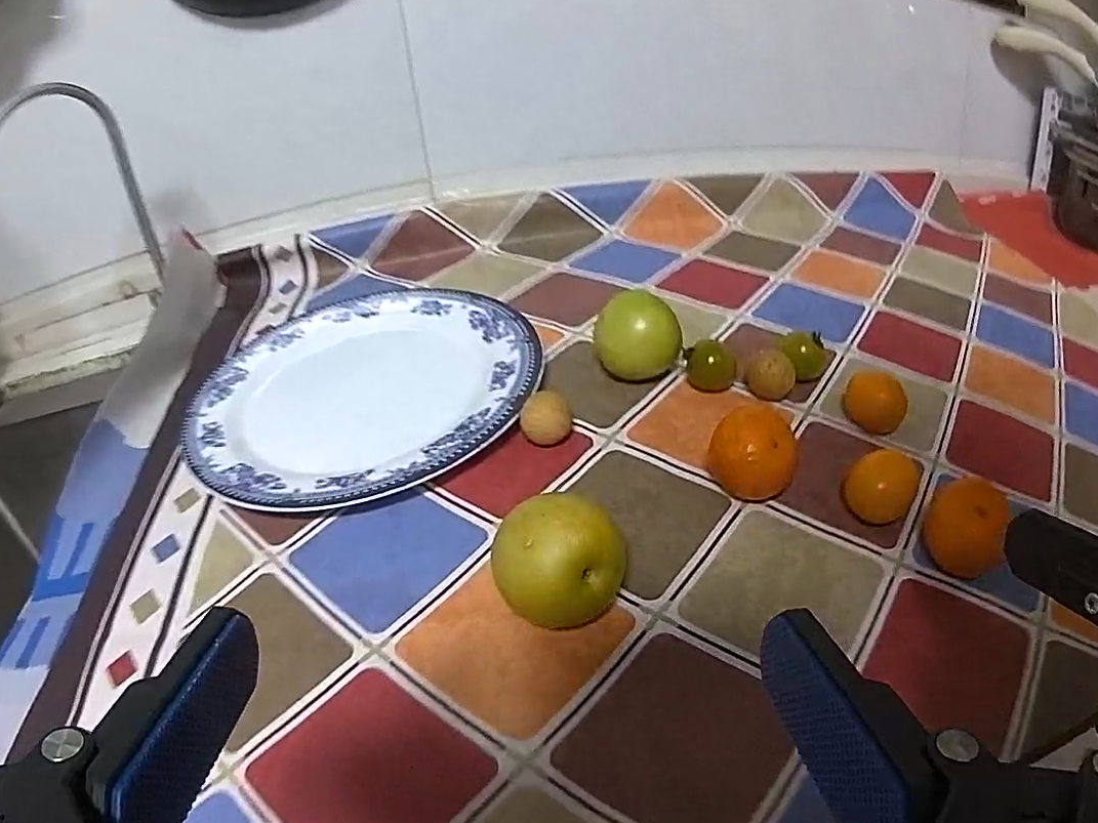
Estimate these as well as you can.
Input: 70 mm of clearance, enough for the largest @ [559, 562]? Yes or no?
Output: Yes.
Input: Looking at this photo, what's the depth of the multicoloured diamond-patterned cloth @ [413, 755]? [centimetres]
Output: Approx. 19.3 cm.
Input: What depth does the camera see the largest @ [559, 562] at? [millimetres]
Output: Approx. 207 mm.
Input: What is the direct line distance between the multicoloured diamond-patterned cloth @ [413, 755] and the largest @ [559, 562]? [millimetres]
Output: Approx. 84 mm.
